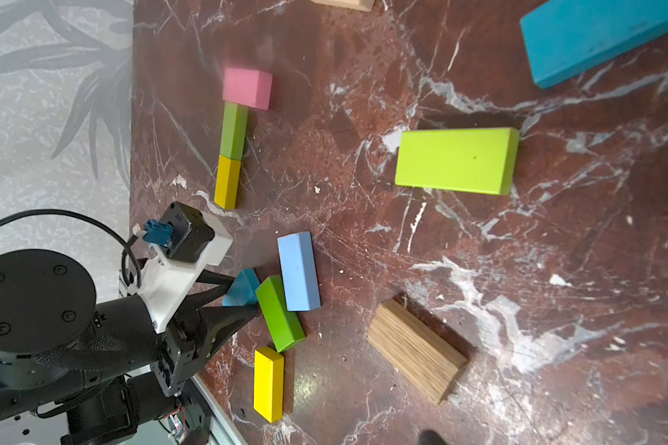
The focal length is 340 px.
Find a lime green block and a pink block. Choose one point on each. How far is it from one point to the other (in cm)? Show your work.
Lime green block: pixel (447, 159), depth ≈ 18.6 cm
Pink block: pixel (247, 85), depth ≈ 31.4 cm
Difference in the image plane ≈ 16.2 cm
Depth difference = 31.4 - 18.6 = 12.8 cm
Straight-line distance = sqrt(difference in the image plane^2 + depth difference^2) = sqrt(16.2^2 + 12.8^2) = 20.6 cm
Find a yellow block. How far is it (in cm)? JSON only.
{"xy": [268, 362], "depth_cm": 32.6}
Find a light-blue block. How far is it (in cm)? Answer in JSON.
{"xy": [298, 271], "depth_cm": 28.3}
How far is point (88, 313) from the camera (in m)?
0.195
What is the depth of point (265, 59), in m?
0.317
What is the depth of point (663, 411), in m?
0.143
